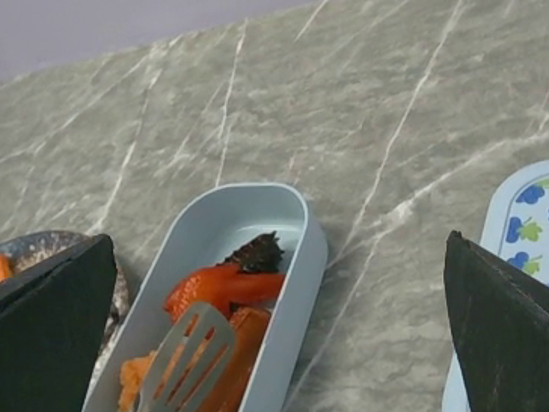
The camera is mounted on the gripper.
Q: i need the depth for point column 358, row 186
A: ~405 millimeters
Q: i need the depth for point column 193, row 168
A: ~498 millimeters
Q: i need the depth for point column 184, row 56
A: ~624 millimeters
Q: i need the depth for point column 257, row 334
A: ~335 millimeters
